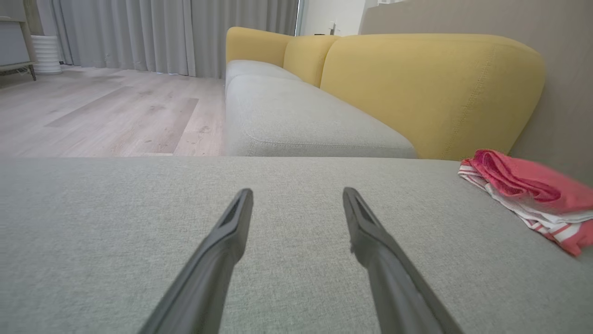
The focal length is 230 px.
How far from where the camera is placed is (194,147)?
121.1cm

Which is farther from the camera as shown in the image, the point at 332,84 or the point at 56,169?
the point at 332,84

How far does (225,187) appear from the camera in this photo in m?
0.263

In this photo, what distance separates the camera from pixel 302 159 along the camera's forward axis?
39.7 centimetres

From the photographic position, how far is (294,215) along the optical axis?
233 millimetres

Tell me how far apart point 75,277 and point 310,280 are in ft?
0.537

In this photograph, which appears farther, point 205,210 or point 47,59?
point 47,59

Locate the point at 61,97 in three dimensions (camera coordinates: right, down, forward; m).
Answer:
(-1.747, -0.587, 1.596)

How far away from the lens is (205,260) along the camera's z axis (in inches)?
2.65

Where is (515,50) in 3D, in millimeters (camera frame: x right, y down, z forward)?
(580, -332, 563)

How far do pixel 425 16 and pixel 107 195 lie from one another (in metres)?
1.456

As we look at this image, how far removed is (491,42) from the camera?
22.61 inches

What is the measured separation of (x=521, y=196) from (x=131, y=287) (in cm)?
47.3

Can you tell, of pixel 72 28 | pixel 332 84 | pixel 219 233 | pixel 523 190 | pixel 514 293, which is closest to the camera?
pixel 219 233

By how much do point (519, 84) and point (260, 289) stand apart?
2.776 feet

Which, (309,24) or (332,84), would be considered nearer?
(332,84)

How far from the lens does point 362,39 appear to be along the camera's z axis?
3.760ft

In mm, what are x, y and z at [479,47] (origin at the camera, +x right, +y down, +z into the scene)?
(498, -350, 590)

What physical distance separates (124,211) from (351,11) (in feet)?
7.020

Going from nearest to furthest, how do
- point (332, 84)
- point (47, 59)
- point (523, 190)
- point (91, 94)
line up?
point (523, 190)
point (332, 84)
point (91, 94)
point (47, 59)

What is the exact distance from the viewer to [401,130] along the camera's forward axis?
81.7 centimetres

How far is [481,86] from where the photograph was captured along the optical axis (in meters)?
0.590

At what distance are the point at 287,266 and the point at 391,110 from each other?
0.851 metres
